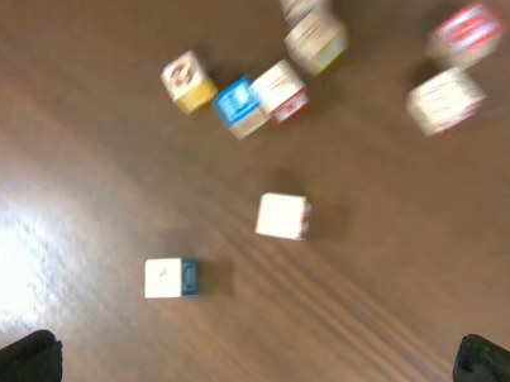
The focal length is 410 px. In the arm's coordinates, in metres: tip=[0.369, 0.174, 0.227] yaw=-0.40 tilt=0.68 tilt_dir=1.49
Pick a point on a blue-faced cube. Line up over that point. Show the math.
Blue-faced cube: pixel (171, 273)
Where the gripper would land: (331, 312)
Offset right in the image ≈ -0.121 m
Offset up in the image ≈ 0.029 m
Image right, in the arm's axes = (cos(yaw), sin(yaw)) = (cos(-0.40), sin(-0.40)) = (0.921, -0.389)
Image up, in the arm's axes = (-sin(yaw), cos(yaw)) = (0.389, 0.921)
Move = offset right × image right + offset up × image up = -0.121 × (0.921, -0.389) + 0.029 × (0.389, 0.921) = (-0.100, 0.074) m
New position = tip + move = (0.369, 0.174) + (-0.100, 0.074) = (0.269, 0.248) m
Length of the move = √((-0.100)² + 0.074²) = 0.124 m
Lined up before moving (within 0.02 m)? 0.124 ≥ 0.02, so no
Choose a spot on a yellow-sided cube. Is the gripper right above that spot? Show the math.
Yellow-sided cube: pixel (190, 86)
Where the gripper would land: (331, 312)
Offset right in the image ≈ -0.109 m
Offset up in the image ≈ 0.185 m
Image right, in the arm's axes = (cos(yaw), sin(yaw)) = (cos(-0.40), sin(-0.40)) = (0.921, -0.389)
Image up, in the arm's axes = (-sin(yaw), cos(yaw)) = (0.389, 0.921)
Move = offset right × image right + offset up × image up = -0.109 × (0.921, -0.389) + 0.185 × (0.389, 0.921) = (-0.028, 0.213) m
New position = tip + move = (0.369, 0.174) + (-0.028, 0.213) = (0.341, 0.387) m
Length of the move = √((-0.028)² + 0.213²) = 0.215 m
Lined up (within 0.02 m)? 0.215 ≥ 0.02, so no
